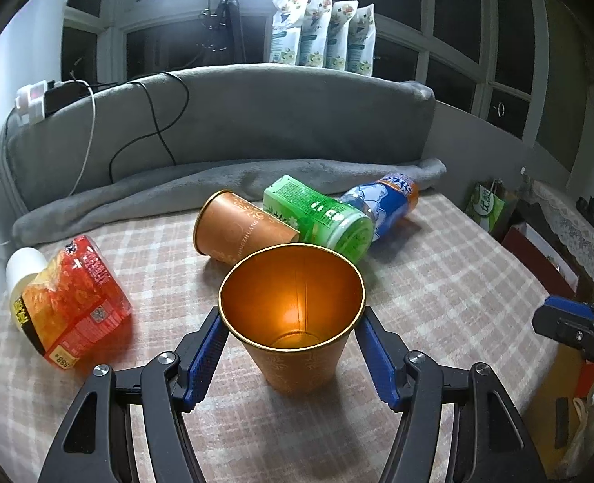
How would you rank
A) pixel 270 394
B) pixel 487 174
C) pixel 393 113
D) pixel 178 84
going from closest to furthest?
1. pixel 270 394
2. pixel 178 84
3. pixel 393 113
4. pixel 487 174

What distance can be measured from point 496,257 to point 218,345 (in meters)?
0.381

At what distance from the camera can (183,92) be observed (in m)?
0.254

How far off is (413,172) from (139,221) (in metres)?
0.452

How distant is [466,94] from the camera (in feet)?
3.833

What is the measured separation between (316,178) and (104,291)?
0.988ft

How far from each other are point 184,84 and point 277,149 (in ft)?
0.574

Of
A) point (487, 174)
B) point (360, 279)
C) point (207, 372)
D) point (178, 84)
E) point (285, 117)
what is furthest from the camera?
point (487, 174)

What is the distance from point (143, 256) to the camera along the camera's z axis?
23.7 centimetres

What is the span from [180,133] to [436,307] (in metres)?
0.383

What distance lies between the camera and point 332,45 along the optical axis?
41.2cm

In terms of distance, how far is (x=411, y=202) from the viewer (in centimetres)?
29.4

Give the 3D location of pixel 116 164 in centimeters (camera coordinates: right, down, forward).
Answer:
(-27.0, -11.8, 27.6)

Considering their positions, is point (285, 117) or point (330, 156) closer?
point (285, 117)

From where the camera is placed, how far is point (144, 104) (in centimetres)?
24.2

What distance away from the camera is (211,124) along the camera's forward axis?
297 millimetres

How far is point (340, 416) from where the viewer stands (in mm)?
130

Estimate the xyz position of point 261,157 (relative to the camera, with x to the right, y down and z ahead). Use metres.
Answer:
(-0.054, -0.129, 0.354)

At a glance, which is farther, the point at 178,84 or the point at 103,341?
the point at 178,84

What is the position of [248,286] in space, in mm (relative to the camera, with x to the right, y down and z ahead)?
(-27, 25, 132)

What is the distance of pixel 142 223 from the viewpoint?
28.3 centimetres

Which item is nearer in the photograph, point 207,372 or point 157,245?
point 207,372

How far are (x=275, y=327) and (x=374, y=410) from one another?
0.310ft
